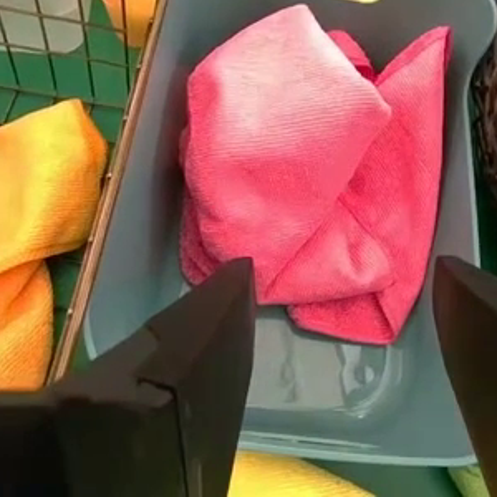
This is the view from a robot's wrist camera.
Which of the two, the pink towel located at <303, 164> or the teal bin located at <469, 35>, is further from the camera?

the teal bin

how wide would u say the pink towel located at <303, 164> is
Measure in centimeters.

15.3 cm

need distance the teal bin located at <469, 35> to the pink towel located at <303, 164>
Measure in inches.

5.6 in

